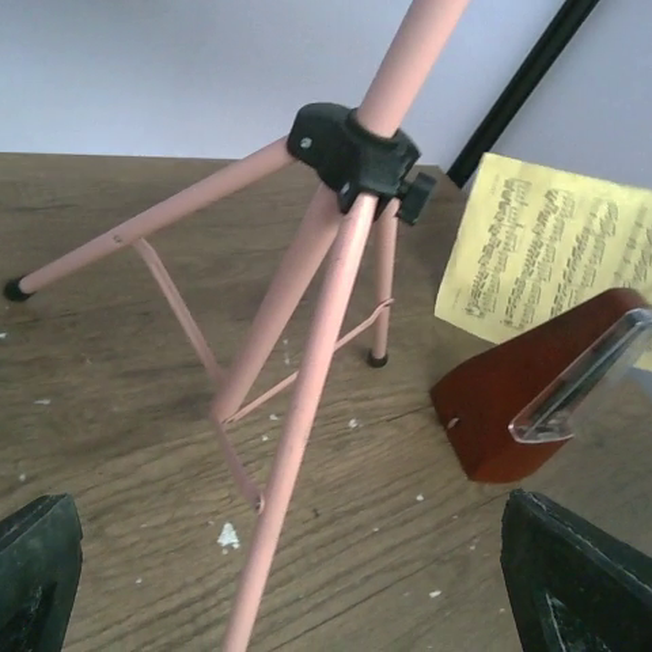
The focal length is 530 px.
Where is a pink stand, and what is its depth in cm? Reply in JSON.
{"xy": [326, 230], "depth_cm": 25.2}
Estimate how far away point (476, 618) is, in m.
0.407
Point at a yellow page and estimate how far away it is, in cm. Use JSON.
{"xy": [549, 238], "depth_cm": 53.3}
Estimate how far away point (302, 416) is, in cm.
24.6
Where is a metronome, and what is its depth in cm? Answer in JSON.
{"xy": [510, 404], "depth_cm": 46.1}
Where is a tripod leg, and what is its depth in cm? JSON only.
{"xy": [347, 250], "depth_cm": 23.2}
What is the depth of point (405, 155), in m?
0.239
